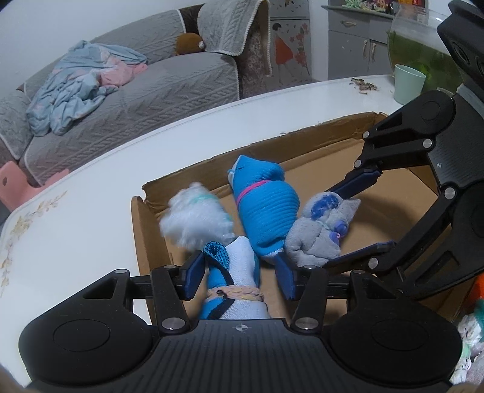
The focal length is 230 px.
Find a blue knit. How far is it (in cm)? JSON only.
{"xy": [268, 209], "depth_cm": 17.1}
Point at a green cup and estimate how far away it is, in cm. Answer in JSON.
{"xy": [409, 79], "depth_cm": 31.7}
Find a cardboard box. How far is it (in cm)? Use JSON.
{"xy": [316, 156], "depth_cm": 26.1}
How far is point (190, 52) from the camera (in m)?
1.140
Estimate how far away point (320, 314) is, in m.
0.065
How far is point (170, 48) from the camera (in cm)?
115.4
